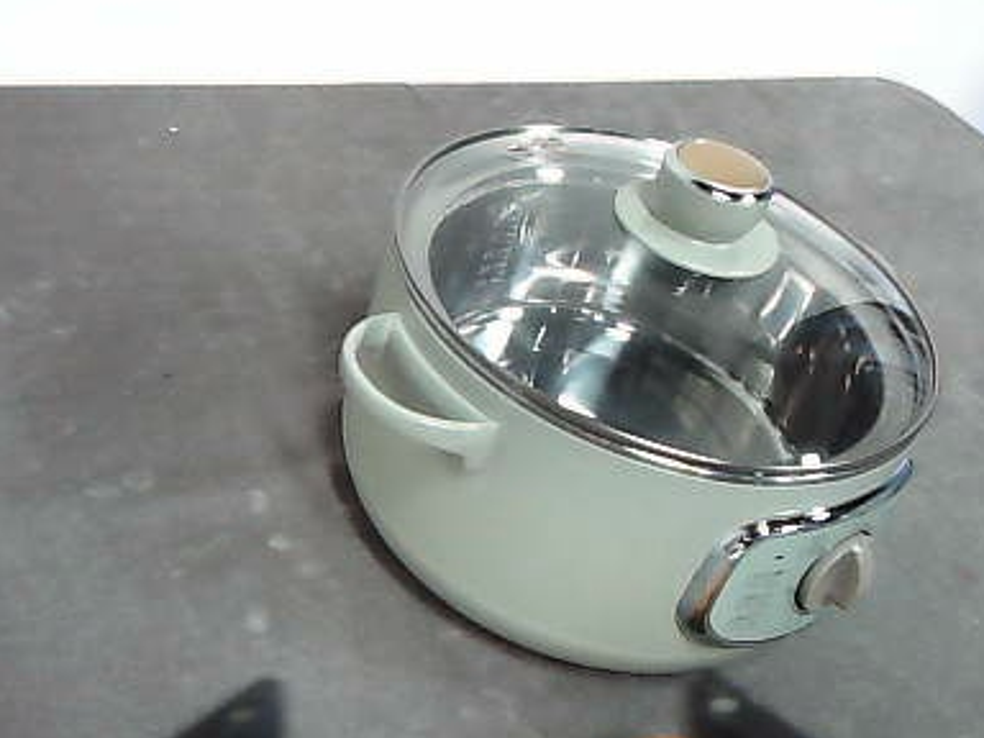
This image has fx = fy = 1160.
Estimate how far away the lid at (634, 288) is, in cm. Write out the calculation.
Physical size ≈ 23.7 cm
Endpoints: (398, 230), (932, 363)
Size in the image = √((932 - 398)² + (363 - 230)²) = 550 px
Depth = focal length · physical size / size in the image = 1160 · 23.7 / 550 = 50.0 cm
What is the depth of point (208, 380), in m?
0.59
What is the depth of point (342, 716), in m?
0.46
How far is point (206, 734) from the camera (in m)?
0.11
